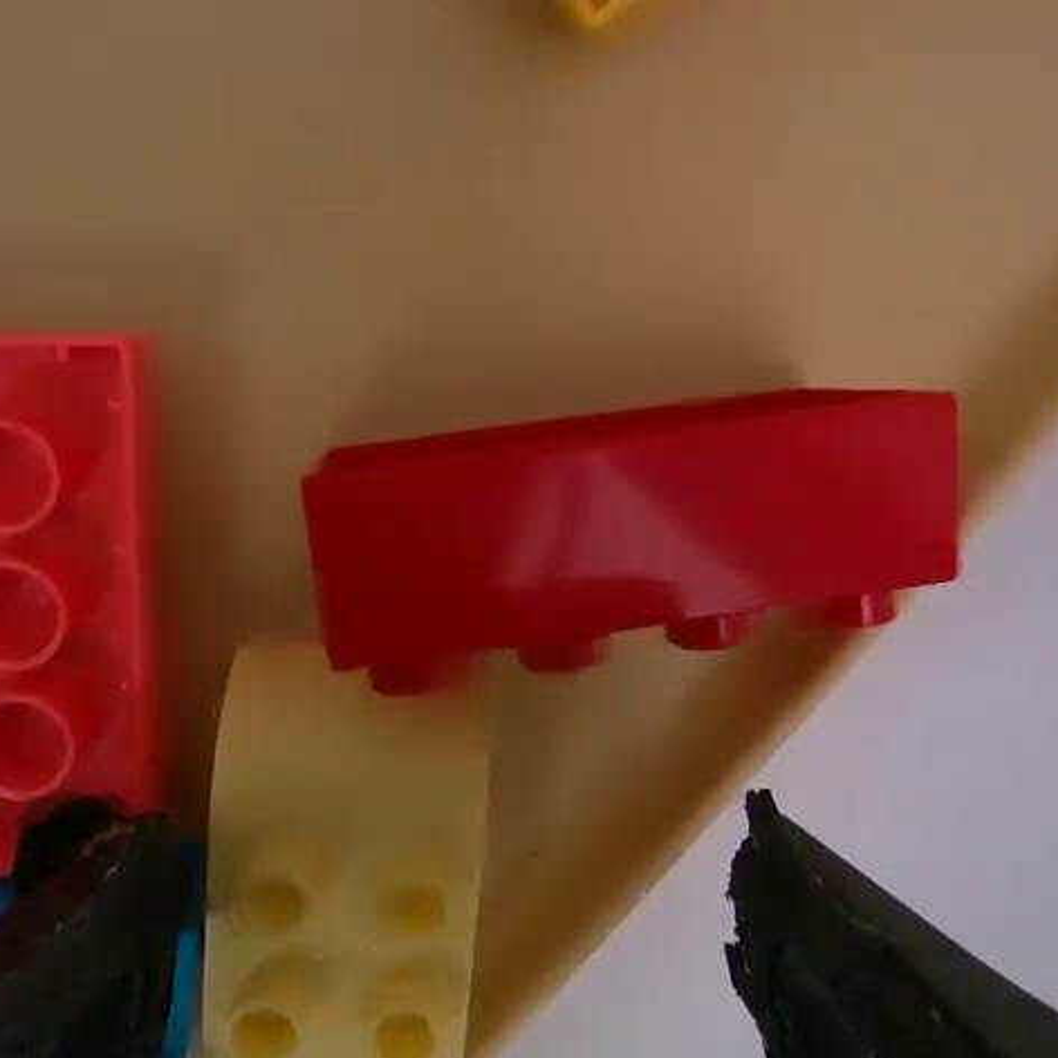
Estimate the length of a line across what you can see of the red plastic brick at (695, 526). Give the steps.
True size ≈ 6.6 cm
Opposite edges: (316, 578), (955, 491)
Size in pixels = √((955 − 316)² + (578 − 491)²) = 645 px
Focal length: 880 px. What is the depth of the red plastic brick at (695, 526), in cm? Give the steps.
Depth = focal length × true size ÷ size in pixels = 880 × 6.6 ÷ 645 = 9.0 cm
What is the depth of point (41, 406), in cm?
10.1
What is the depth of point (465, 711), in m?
0.103
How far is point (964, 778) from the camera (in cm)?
13.2
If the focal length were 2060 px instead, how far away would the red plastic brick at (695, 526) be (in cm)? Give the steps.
Depth = focal length × true size ÷ size in pixels = 2060 × 6.6 ÷ 645 = 21.1 cm
